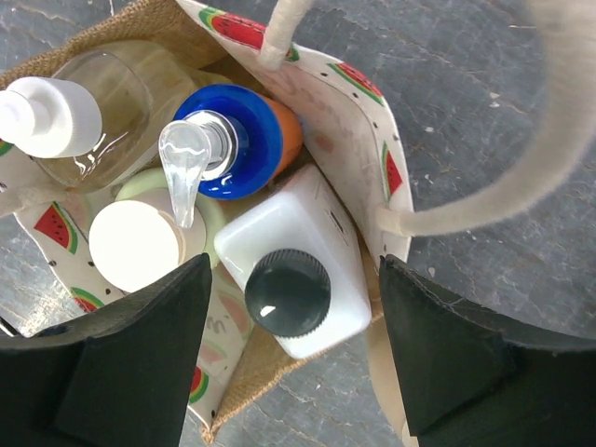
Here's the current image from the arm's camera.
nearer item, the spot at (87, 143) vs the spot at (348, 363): The spot at (87, 143)
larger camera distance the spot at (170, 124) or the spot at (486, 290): The spot at (486, 290)
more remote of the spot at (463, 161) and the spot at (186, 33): The spot at (463, 161)
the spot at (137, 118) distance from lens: 162 millimetres
